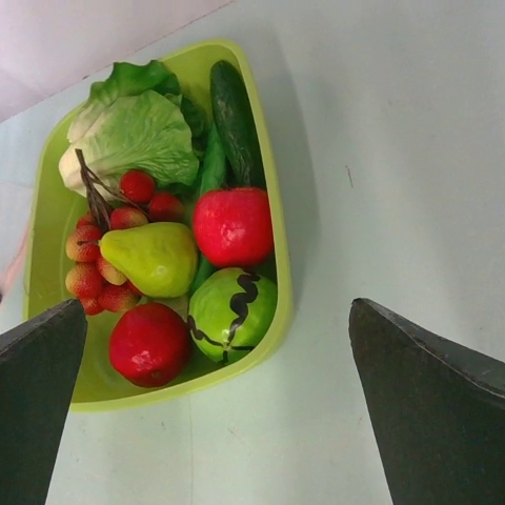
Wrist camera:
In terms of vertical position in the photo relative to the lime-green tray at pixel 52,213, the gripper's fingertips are further down.
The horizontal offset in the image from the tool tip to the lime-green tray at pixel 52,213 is 19.1 cm to the left.
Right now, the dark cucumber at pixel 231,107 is 34.3 cm from the gripper tips.
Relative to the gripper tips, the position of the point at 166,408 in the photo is lower.
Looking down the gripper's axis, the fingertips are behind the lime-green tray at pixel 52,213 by 28.4 cm.
